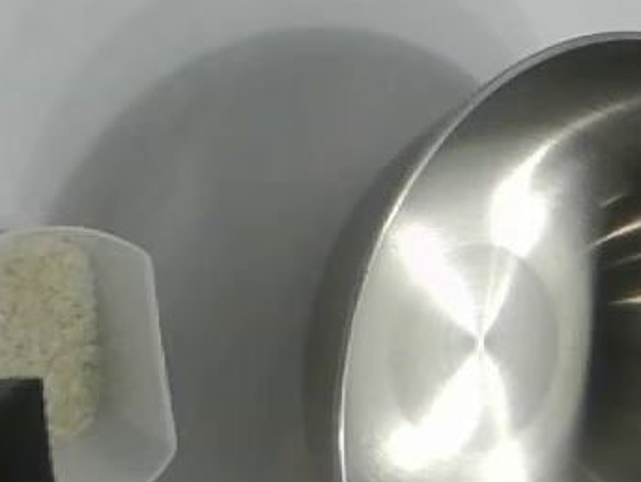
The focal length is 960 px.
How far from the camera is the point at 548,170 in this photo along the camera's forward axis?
0.37 meters

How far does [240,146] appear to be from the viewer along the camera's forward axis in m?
0.35

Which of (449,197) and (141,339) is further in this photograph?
(449,197)

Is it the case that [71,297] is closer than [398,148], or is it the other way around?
[71,297]

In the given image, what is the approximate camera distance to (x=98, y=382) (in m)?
0.29

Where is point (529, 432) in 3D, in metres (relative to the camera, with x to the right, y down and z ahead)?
(0.083, 0.076, 0.381)

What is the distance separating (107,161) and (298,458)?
0.13m

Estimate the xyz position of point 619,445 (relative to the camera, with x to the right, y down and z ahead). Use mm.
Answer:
(118, 81, 376)

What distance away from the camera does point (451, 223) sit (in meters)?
0.37

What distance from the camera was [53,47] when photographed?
1.048ft

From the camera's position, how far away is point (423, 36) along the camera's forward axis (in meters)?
0.38

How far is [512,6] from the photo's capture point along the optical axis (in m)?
0.40

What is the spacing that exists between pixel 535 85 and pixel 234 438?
0.537 ft

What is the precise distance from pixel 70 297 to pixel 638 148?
206 millimetres

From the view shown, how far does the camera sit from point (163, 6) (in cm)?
33.5

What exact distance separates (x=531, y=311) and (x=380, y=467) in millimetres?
86

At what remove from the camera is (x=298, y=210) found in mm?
360

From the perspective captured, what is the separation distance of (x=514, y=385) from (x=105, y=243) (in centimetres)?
18.0

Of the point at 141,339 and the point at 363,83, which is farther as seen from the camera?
the point at 363,83

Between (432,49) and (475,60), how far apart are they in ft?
0.07

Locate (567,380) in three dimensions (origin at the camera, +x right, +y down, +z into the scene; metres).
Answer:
(0.099, 0.056, 0.385)
